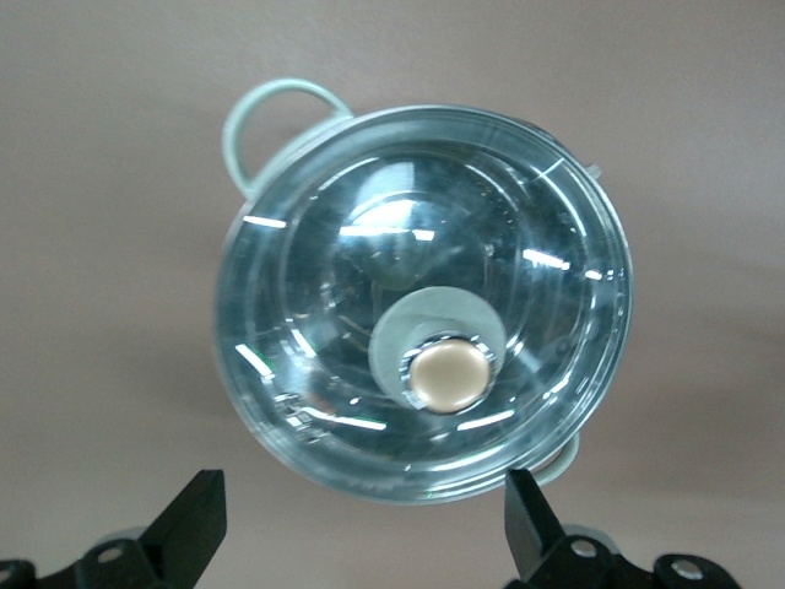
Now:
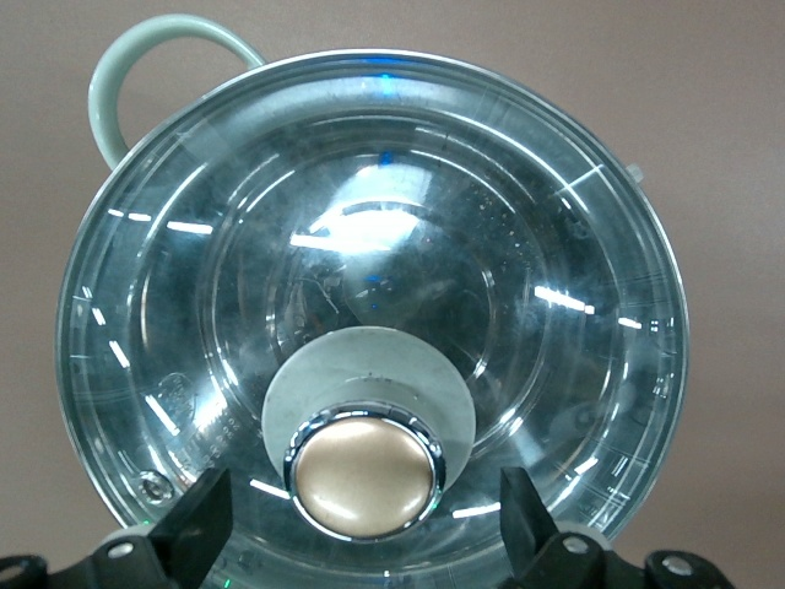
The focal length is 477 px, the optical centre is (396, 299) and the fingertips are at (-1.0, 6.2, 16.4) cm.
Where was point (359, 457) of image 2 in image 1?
[449, 363]
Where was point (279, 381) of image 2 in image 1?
[383, 325]
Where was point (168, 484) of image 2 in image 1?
[303, 400]
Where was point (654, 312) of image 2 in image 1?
[610, 265]
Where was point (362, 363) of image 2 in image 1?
[436, 310]
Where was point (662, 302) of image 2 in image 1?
[615, 258]
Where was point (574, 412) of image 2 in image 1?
[556, 343]
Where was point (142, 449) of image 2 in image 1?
[274, 382]
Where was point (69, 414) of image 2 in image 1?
[223, 360]
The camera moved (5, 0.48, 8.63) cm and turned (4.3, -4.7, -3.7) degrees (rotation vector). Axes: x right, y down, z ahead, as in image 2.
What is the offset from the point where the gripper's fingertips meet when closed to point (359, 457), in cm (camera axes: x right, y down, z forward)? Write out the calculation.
Same point in image 1: (449, 363)
Lens distortion: small
With the camera's turn undone = (449, 363) rotated by (-4.3, 4.7, 3.7) degrees = (484, 406)
Disparity in x = 484 − 359 = 125 px
Pixels from centre = 484 − 396 = 88 px
Depth = (focal length × move right − pixels from centre × move ahead) / disparity = (477 × 5 − 88 × 8.63) / 125 = (2385 − 759.44) / 125 = 1625.56 / 125 = 13.0 cm
Right of the camera = (x − centre x) × depth / focal length = (359 − 396) × 13.0 / 477 = -1.0 cm
Down from the camera = (y − centre y) × depth / focal length = (457 − 299) × 13.0 / 477 = 4.3 cm
From the fingertips = (right, down, depth) − fingertips = (-1.0, 4.3, 13.0) − (-1.0, 6.2, 16.4) = (0.0, -1.9, -3.4) cm
Between the fingers? no
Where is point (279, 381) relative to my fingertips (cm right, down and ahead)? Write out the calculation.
Same point in image 1: (383, 325)
Lens distortion: small
With the camera's turn undone = (383, 325) rotated by (-4.3, 4.7, 3.7) degrees = (419, 362)
Disparity in x = 419 − 279 = 140 px
Pixels from centre = 419 − 396 = 23 px
Depth = (focal length × move right − pixels from centre × move ahead) / disparity = (477 × 5 − 23 × 8.63) / 140 = (2385 − 198.49) / 140 = 2186.51 / 140 = 15.6 cm
Right of the camera = (x − centre x) × depth / focal length = (279 − 396) × 15.6 / 477 = -3.8 cm
Down from the camera = (y − centre y) × depth / focal length = (381 − 299) × 15.6 / 477 = 2.7 cm
From the fingertips = (right, down, depth) − fingertips = (-3.8, 2.7, 15.6) − (-1.0, 6.2, 16.4) = (-2.8, -3.5, -0.8) cm
Between the fingers? no
